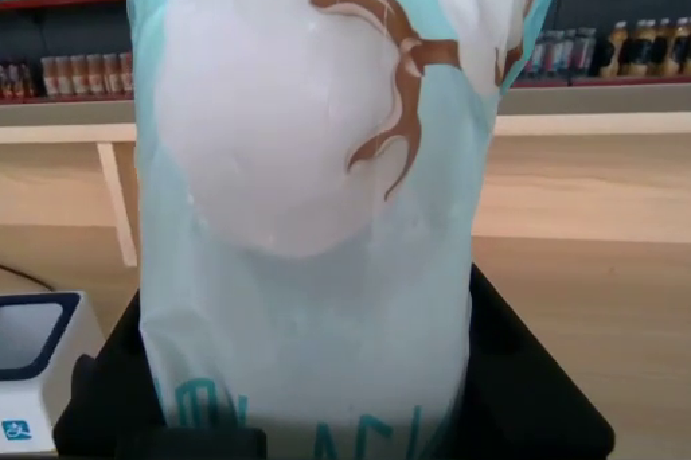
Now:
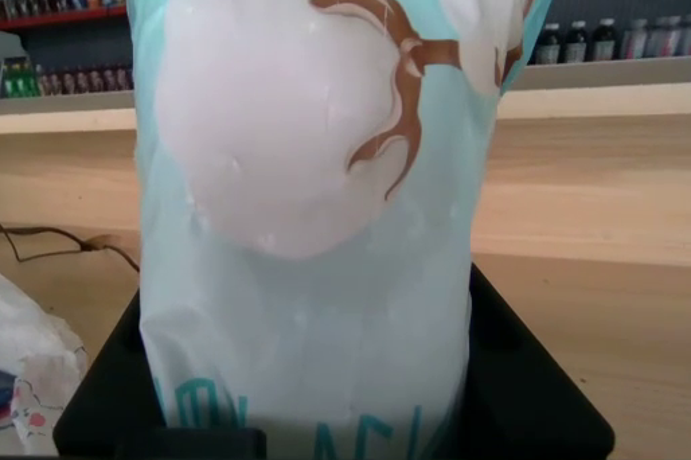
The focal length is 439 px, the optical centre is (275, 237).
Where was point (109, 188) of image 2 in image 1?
out of view
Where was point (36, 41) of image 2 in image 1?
out of view
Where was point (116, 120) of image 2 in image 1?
out of view
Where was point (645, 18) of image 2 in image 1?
hidden
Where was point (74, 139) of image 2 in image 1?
out of view
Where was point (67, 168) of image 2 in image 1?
out of view
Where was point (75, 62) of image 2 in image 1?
out of view
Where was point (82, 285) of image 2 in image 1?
out of view
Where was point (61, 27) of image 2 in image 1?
out of view
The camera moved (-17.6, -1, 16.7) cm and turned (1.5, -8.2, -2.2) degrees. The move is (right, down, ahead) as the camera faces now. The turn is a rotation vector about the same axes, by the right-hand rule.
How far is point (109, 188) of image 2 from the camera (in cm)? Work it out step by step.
Match in image 1: out of view, so can't triangulate
Estimated depth ≈ 54.5 cm
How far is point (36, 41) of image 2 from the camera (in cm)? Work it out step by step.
Match in image 1: out of view, so can't triangulate
Estimated depth ≈ 229.8 cm
